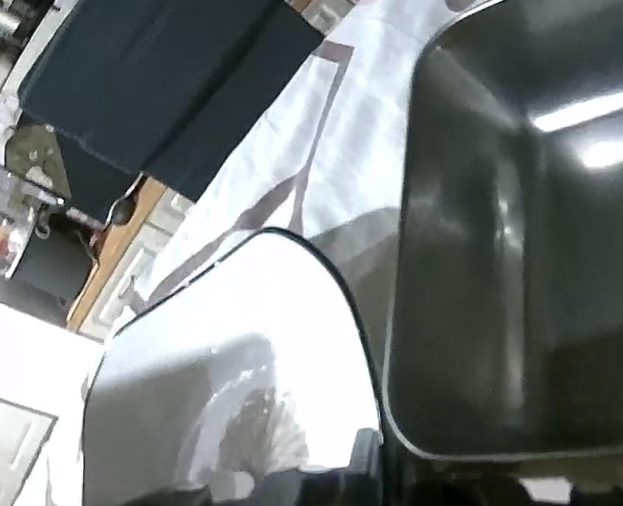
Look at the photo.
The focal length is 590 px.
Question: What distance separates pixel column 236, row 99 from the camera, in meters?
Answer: I'd say 1.073 m.

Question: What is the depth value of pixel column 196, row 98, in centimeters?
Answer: 104.0 cm from the camera.

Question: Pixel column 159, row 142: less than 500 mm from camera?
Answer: No.

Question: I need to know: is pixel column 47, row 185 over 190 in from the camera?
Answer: No.

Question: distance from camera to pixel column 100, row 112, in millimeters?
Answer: 986 mm from the camera.

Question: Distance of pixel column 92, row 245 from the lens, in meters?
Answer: It's about 2.205 m away.

